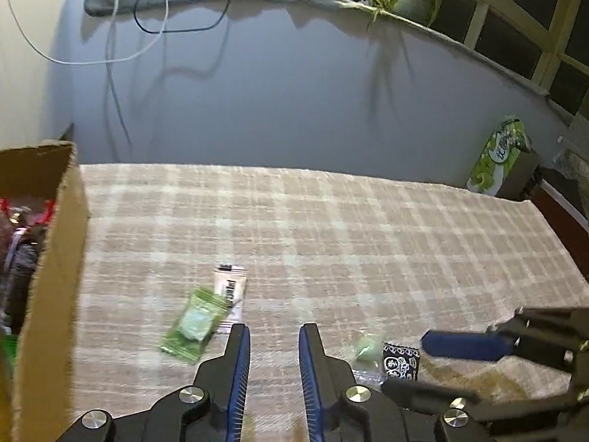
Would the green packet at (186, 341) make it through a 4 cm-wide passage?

yes

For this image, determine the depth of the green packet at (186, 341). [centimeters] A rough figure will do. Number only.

18

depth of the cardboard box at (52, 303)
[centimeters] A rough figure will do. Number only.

13

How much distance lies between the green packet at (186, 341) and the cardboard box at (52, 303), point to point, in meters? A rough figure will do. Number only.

0.08

